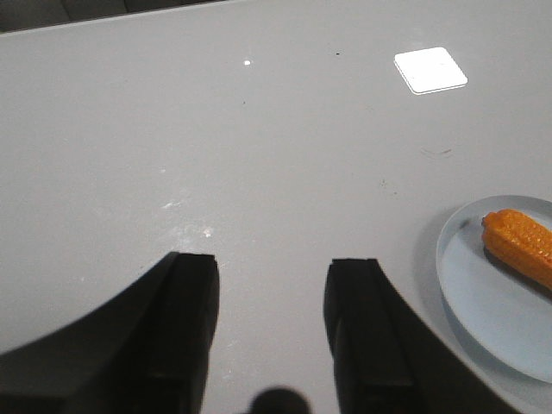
**Question:** What is the range offset of the spot at x=400, y=127 behind the plate near x=483, y=320 in mm? No need to be exact. Use a full sentence.
**Answer:** Measured from the camera, the spot at x=400, y=127 sits behind the plate near x=483, y=320 by 151 millimeters.

**Question:** Measure how much further back the spot at x=20, y=66 is relative to the corn near x=519, y=247. Report lengths in mm. No need to be exact. Use a full sentence.
**Answer:** Seen from the camera, the spot at x=20, y=66 lies further off than the corn near x=519, y=247 by about 238 millimeters.

**Question:** In this photo, does the spot at x=487, y=193 lie less than 220 millimeters from the point the shot was taken from?
**Answer:** Nope

**Question:** Need depth of the spot at x=173, y=149 from the camera. Report lengths in mm. No need to be exact. Use a full sentence.
**Answer:** The photo places the spot at x=173, y=149 at a depth of 520 millimeters.

**Question:** What's the camera's distance to the spot at x=43, y=193 in mm? No need to be exact. Use a full sentence.
**Answer:** The z-distance from the camera to the spot at x=43, y=193 is 484 millimeters.

